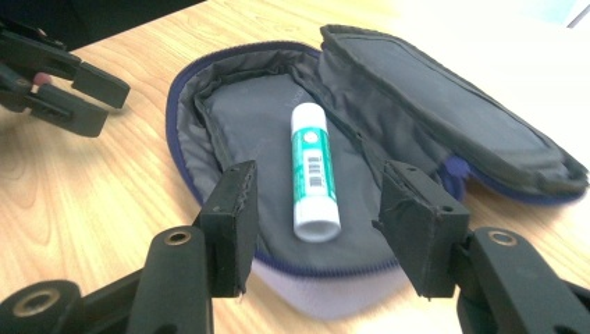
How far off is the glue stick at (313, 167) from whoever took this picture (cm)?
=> The depth is 17.8 centimetres.
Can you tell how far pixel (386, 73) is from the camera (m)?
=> Approximately 0.218 metres.
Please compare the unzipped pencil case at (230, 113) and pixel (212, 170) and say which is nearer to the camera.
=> The nearer one is pixel (212, 170).
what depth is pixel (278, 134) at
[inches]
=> Roughly 9.1 inches from the viewpoint.
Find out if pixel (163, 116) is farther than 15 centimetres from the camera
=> yes
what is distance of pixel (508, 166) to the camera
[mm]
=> Approximately 146 millimetres.
